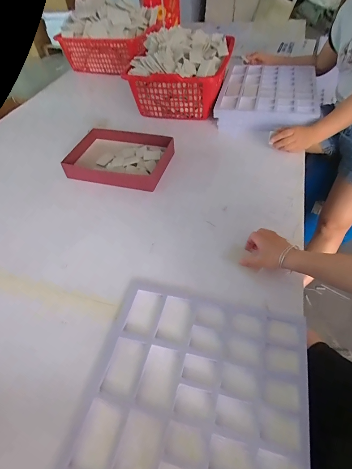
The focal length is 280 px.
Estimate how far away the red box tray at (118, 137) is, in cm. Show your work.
Edge pixels: (69, 152), (167, 166)
Physical size ≈ 31.4 cm
Size in the image = √((167 − 69)² + (166 − 152)²) = 99 px
Distance from the camera = focal length × physical size / size in the image = 280 × 31.4 / 99 = 88.8 cm
